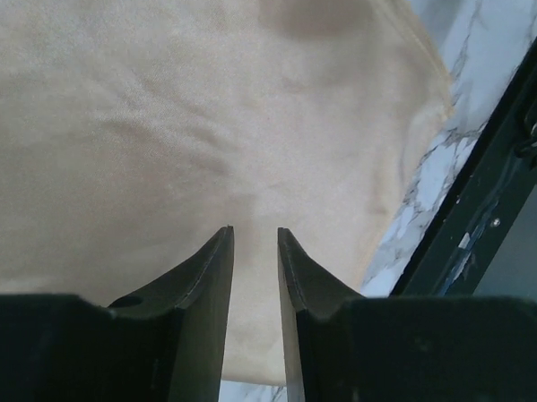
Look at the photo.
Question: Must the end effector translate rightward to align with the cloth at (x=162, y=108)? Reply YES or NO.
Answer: NO

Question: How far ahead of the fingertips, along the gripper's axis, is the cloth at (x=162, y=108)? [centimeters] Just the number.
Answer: 4.5

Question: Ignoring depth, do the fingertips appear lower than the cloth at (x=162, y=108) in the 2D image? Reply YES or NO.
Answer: YES

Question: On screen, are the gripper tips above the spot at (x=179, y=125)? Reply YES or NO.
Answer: NO

